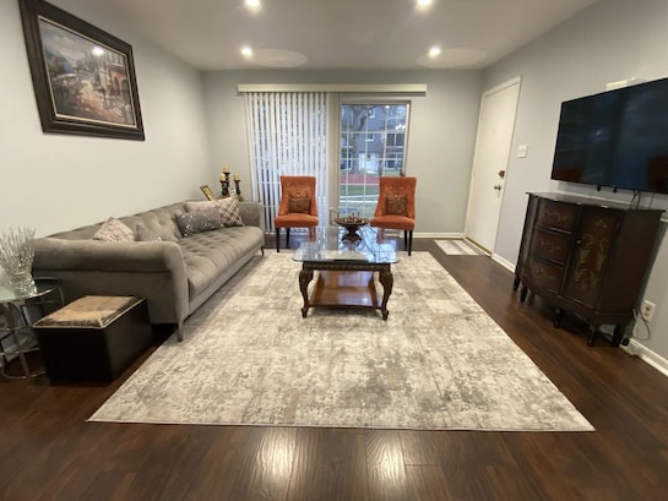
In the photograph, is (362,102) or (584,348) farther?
(362,102)

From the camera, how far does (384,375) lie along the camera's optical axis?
1984 millimetres

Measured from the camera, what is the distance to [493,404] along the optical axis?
1.75 meters

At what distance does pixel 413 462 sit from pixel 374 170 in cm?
441

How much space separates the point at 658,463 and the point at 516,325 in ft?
4.01

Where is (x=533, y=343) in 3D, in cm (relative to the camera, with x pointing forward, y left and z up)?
(235, -143, -67)

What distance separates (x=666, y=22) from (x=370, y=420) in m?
3.03

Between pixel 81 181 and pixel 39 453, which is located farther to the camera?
pixel 81 181

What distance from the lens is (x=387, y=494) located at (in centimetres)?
129

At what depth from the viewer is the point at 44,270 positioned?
2.13m

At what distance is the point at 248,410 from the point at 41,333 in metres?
1.24

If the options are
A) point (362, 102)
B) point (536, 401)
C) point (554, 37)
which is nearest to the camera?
point (536, 401)

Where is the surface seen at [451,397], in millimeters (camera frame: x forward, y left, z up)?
(1802, -646, -809)

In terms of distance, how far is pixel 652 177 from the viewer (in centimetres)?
204

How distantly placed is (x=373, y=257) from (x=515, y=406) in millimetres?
1376

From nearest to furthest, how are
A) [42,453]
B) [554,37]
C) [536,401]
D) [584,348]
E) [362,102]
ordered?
1. [42,453]
2. [536,401]
3. [584,348]
4. [554,37]
5. [362,102]

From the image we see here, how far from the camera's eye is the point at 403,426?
1601mm

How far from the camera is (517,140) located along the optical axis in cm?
384

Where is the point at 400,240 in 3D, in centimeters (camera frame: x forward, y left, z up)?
(513, -102, 15)

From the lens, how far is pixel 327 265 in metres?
2.60

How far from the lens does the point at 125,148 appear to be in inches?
126

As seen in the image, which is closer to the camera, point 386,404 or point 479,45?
point 386,404

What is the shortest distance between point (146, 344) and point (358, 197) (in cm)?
391
